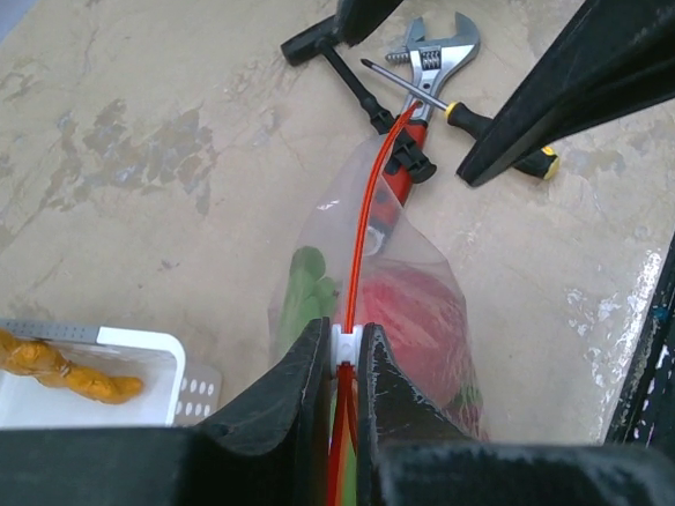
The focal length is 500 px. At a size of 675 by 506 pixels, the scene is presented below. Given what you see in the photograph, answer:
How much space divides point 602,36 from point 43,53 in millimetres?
615

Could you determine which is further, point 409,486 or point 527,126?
point 527,126

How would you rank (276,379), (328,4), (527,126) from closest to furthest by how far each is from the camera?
(276,379) → (527,126) → (328,4)

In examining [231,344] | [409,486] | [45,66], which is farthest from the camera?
[45,66]

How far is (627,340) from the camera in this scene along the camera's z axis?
0.351 meters

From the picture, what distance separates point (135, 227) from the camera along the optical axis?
1.513ft

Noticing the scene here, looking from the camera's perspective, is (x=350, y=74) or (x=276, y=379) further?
(x=350, y=74)

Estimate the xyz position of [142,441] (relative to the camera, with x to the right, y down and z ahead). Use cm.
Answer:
(-1.3, 1.3, 3.4)

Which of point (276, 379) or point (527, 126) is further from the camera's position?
point (527, 126)

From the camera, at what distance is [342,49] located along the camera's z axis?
1.590 feet

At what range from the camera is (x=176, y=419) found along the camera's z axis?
0.316 m

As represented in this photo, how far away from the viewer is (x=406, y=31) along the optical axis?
47.0cm

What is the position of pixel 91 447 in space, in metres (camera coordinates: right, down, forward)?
(-0.016, 0.013, 0.034)

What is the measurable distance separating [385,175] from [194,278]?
0.184 m

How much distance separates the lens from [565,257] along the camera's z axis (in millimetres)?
379

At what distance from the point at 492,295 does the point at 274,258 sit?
0.181 metres

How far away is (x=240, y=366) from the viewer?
39.9 cm

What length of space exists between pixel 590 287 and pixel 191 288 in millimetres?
322

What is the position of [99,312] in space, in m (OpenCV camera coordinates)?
(-0.201, 0.051, 0.439)

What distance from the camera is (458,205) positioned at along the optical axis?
40.9 centimetres

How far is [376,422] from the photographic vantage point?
0.077m

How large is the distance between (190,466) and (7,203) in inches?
22.01

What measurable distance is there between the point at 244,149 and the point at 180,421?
9.78 inches
